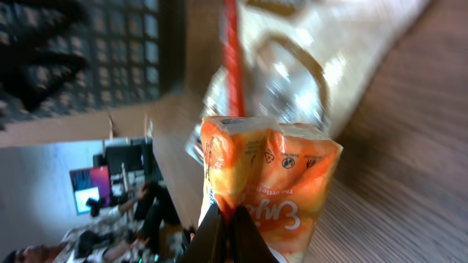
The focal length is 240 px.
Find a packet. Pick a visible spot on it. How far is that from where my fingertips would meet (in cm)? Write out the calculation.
Where the fingertips would meet: pixel (231, 217), depth ~ 9.5 cm
Packet: pixel (272, 159), depth ~ 8.9 cm
Ahead = object depth - fingertip depth = 8.9 - 9.5 = -0.6 cm
Right of the fingertips ~ 1.5 cm
Down from the fingertips ~ -2.4 cm
Total distance = sqrt(ahead**2 + right**2 + down**2) = sqrt((-0.6)**2 + 1.5**2 + (-2.4)**2) = 2.9 cm
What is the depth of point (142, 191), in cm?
204.1
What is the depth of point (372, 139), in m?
0.120
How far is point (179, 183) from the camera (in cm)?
49.6
